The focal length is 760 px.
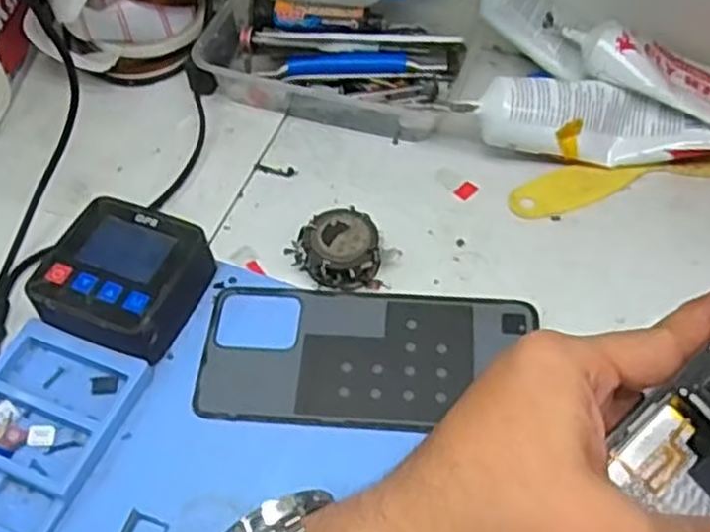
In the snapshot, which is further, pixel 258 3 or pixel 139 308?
pixel 258 3

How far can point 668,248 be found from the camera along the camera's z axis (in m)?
0.408

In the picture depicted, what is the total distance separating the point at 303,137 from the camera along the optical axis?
1.543ft

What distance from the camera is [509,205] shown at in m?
0.433

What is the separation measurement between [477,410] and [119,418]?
0.176 meters

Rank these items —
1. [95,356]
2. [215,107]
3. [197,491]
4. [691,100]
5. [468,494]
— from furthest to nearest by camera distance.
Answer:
[215,107]
[691,100]
[95,356]
[197,491]
[468,494]

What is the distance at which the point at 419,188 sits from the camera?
1.459ft

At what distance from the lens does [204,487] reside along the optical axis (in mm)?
330

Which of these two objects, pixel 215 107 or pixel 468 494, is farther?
pixel 215 107

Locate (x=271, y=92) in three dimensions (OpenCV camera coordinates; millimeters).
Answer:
(-54, -111, 486)

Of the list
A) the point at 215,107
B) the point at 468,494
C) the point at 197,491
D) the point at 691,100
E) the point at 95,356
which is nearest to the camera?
the point at 468,494

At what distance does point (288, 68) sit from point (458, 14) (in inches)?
4.59

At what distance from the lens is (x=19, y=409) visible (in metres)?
0.351

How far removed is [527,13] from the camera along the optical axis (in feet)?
1.504

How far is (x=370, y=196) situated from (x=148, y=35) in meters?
0.194

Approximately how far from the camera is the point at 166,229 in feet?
1.245

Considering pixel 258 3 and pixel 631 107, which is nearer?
pixel 631 107

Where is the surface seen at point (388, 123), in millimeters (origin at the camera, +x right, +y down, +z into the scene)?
(20, -87, 465)

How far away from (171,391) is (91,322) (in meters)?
0.049

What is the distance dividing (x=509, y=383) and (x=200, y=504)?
15.2 cm

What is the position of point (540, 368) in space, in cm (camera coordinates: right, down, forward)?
(6.1, 3.4, 25.3)

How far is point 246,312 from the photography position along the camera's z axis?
0.385 metres

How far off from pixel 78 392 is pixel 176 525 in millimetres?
82
